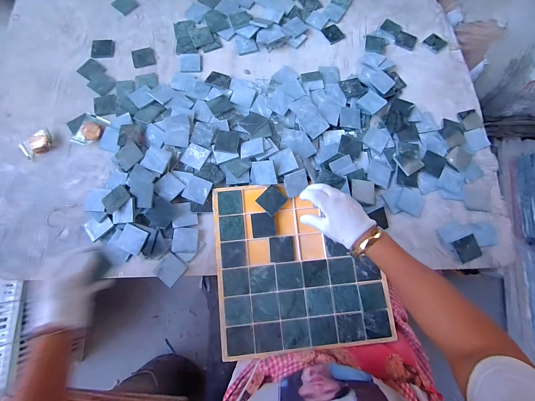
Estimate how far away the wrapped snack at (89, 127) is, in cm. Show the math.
Opposite edges: (67, 124), (110, 124)
True span: about 9.8 cm
Span in pixels = 110 - 67 = 43 px
Focal length: about 240 px
Distance = focal length * true span / span in pixels = 240 * 9.8 / 43 = 54.7 cm
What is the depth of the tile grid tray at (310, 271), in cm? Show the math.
Opposite edges: (217, 277), (384, 277)
True span: about 33.1 cm
Span in pixels = 384 - 217 = 167 px
Distance = focal length * true span / span in pixels = 240 * 33.1 / 167 = 47.6 cm
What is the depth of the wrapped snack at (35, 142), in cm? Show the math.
Opposite edges: (23, 154), (51, 135)
True span: about 7.5 cm
Span in pixels = sqrt((51 - 23)^2 + (154 - 135)^2) = 34 px
Distance = focal length * true span / span in pixels = 240 * 7.5 / 34 = 52.9 cm
